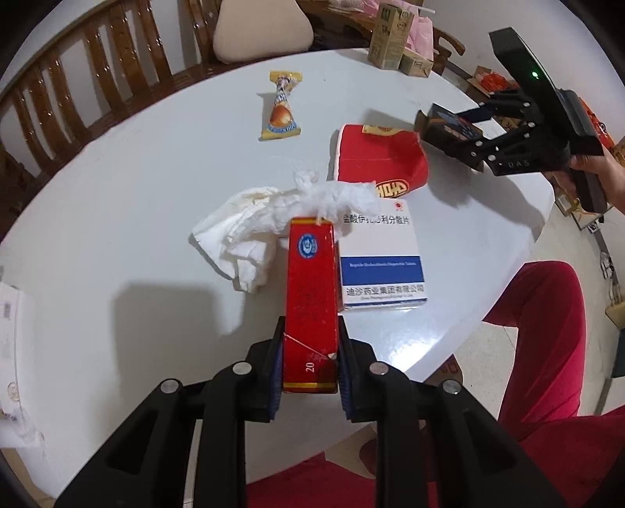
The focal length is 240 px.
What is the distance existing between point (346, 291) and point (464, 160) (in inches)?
7.38

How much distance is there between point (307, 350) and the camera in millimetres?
94

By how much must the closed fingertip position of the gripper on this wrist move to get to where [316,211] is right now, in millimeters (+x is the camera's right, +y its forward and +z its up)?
(4, 7, 65)

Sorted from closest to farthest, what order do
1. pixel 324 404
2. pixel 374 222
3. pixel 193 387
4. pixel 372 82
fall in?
pixel 193 387 → pixel 324 404 → pixel 374 222 → pixel 372 82

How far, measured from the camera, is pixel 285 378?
0.289 ft

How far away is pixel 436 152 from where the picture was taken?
0.23m

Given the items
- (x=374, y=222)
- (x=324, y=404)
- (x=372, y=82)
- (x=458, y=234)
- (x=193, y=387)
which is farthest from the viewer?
(x=372, y=82)

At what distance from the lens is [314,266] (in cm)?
11.7

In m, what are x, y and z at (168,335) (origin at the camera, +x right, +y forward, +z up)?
(-0.107, 0.151, -0.054)

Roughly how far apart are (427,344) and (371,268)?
78 millimetres

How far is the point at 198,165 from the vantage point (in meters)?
0.21

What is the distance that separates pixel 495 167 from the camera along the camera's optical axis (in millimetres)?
160

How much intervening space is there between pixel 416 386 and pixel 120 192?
0.30m

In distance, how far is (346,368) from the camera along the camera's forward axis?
0.08 m

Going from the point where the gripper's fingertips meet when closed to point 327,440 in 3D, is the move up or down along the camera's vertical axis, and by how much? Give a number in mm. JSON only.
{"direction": "down", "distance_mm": 90}

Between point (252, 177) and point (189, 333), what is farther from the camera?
point (252, 177)

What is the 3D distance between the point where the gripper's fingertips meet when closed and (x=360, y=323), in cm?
5.0

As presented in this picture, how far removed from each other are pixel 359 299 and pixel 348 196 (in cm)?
6.4

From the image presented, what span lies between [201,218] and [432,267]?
19.8 cm

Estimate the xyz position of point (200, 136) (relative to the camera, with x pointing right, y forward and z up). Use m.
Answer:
(-0.124, 0.222, 0.143)

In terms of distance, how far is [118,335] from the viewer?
5.72 inches

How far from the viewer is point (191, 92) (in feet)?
0.85

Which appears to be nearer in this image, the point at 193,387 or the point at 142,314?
the point at 193,387

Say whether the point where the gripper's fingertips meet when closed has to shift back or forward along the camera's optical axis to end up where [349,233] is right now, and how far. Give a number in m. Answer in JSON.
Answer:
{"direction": "forward", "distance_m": 0.031}

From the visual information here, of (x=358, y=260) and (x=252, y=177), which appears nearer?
(x=358, y=260)

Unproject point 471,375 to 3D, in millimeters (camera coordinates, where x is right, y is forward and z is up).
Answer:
(554, 620, -387)

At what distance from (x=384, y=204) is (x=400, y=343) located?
0.10 metres
